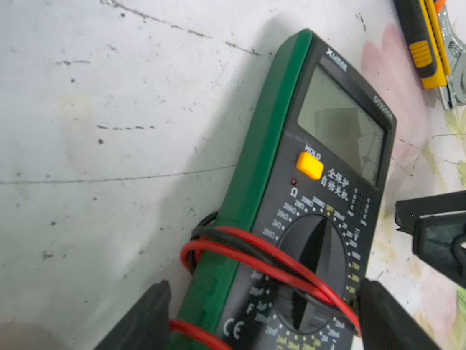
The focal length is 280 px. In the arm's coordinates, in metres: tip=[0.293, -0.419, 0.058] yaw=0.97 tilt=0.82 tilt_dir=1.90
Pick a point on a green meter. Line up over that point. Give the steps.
Green meter: pixel (303, 197)
Where the gripper would land: (252, 290)
Gap right in the image ≈ 0.027 m
Gap up in the image ≈ 0.030 m
Image right, in the arm's axes = (cos(yaw), sin(yaw)) = (cos(0.97), sin(0.97)) = (0.565, 0.825)
Image up, in the arm's axes = (-sin(yaw), cos(yaw)) = (-0.825, 0.565)
Move = gap right × image right + gap up × image up = 0.027 × (0.565, 0.825) + 0.030 × (-0.825, 0.565) = (-0.009, 0.039) m
New position = tip + move = (0.293, -0.419) + (-0.009, 0.039) = (0.284, -0.380) m
Length of the move = √((-0.009)² + 0.039²) = 0.040 m
Lined up already (within 0.02 m)? 0.040 ≥ 0.02, so no
